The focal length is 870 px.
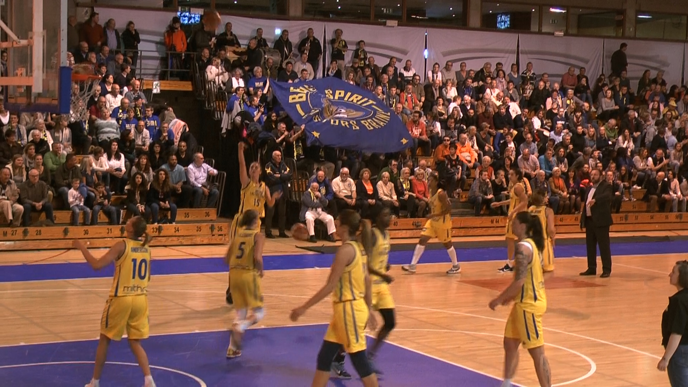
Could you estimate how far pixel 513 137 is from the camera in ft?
79.6

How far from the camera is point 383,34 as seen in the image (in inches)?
1064

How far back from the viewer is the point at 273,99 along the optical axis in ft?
71.8

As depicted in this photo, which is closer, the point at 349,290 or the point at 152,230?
the point at 349,290

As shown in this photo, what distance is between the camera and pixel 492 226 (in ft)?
71.9

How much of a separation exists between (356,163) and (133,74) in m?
5.99

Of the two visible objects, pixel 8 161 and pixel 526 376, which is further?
pixel 8 161

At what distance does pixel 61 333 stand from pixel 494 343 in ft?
17.2

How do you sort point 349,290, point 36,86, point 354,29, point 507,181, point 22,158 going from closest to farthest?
point 349,290 < point 36,86 < point 22,158 < point 507,181 < point 354,29

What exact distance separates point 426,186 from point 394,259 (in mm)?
4007

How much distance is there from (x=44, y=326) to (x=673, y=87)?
82.6 feet

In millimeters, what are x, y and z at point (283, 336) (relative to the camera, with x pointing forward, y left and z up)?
(10641, 739, -1752)

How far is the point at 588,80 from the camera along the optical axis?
29.8m

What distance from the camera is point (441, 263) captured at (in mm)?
17406

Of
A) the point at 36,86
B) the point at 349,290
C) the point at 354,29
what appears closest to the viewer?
the point at 349,290

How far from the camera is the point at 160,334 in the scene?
415 inches

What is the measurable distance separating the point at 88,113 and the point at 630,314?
1245cm

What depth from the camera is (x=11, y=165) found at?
55.9ft

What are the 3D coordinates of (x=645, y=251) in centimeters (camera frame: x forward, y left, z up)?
(2005, -696, -134)

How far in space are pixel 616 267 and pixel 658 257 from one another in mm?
2282

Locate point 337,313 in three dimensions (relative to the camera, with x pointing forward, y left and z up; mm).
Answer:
(7117, 57, -981)

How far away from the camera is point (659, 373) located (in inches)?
370
